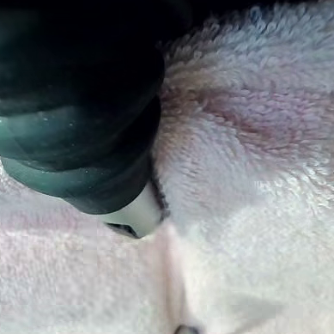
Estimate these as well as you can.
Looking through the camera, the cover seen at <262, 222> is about 77 millimetres away.
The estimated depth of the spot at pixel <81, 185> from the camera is 63 millimetres.
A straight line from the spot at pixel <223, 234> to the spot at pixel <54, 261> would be 71 millimetres long.
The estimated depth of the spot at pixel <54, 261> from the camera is 111 millimetres.
